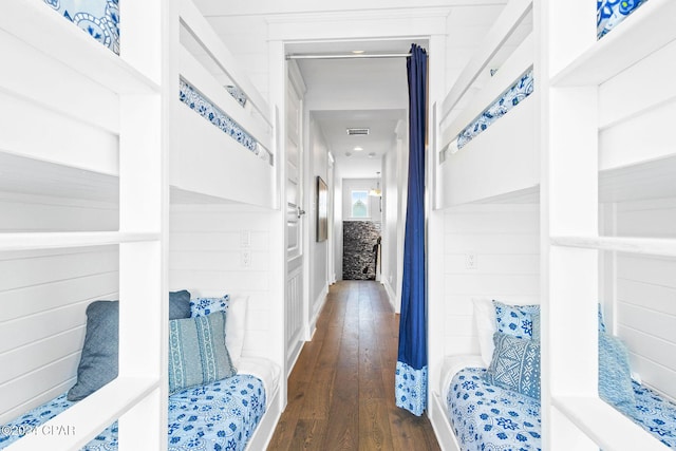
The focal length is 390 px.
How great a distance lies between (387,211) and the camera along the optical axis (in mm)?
7074

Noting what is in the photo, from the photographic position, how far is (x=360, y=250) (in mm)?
8711

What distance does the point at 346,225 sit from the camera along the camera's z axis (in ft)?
29.2

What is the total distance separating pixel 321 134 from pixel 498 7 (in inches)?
128

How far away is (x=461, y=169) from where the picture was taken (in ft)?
5.88

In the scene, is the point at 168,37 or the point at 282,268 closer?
the point at 168,37

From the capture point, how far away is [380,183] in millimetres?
9117

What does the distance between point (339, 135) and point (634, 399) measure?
4.64 metres

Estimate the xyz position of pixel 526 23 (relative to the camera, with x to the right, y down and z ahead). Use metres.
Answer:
(1.11, -1.19, 2.31)

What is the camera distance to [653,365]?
1.81 metres

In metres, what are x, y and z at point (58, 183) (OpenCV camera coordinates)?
(-0.87, -0.13, 1.22)

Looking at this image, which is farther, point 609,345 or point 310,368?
point 310,368

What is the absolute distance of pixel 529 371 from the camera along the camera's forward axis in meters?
1.73

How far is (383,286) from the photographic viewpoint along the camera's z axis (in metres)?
7.38

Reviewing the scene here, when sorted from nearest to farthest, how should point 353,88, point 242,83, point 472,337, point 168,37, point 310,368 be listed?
1. point 168,37
2. point 242,83
3. point 472,337
4. point 310,368
5. point 353,88

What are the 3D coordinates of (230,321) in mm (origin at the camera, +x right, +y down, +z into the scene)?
(-612, 549, 2246)

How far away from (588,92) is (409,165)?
1.68 m

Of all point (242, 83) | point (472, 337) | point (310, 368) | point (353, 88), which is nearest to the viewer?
point (242, 83)

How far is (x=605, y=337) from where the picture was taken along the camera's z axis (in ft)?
5.84

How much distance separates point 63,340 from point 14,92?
1523 mm

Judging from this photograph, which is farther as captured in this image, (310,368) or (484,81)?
(310,368)

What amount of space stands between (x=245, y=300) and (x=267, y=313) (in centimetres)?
18

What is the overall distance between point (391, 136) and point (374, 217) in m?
3.88
